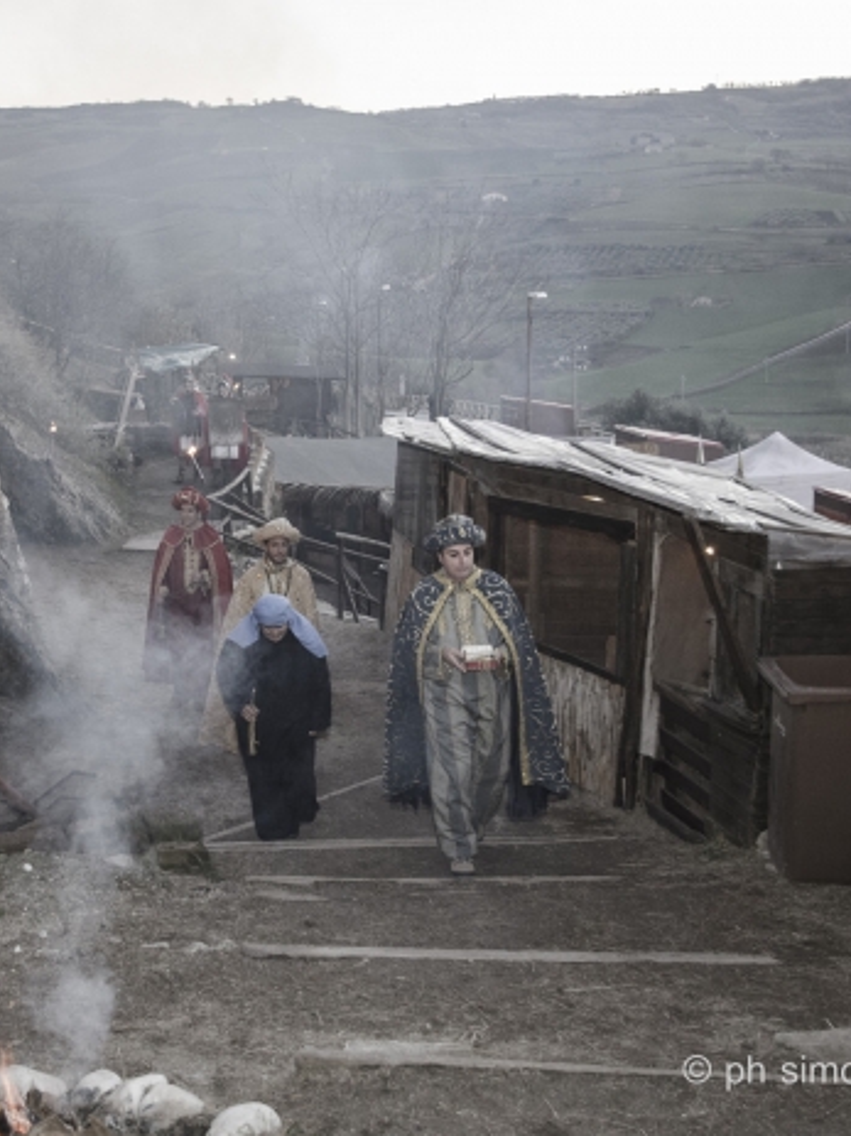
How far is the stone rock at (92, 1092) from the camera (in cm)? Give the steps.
Edge pixels: (113, 1070), (74, 1111)
Physical span ≈ 18.4 cm
Span in the image = sqrt((113 - 74)^2 + (1111 - 1070)^2) = 57 px
Focal length ≈ 1380 px
Depth = focal length * physical span / span in the image = 1380 * 18.4 / 57 = 445.5 cm
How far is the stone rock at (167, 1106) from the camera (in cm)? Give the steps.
Edge pixels: (139, 1111), (206, 1111)
Physical span ≈ 21.2 cm
Span in the image = 206 - 139 = 67 px
Depth = focal length * physical span / span in the image = 1380 * 21.2 / 67 = 436.7 cm
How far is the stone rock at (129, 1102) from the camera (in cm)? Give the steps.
Edge pixels: (153, 1072), (116, 1125)
Physical span ≈ 20.9 cm
Span in the image = sqrt((153 - 116)^2 + (1125 - 1072)^2) = 65 px
Depth = focal length * physical span / span in the image = 1380 * 20.9 / 65 = 443.7 cm
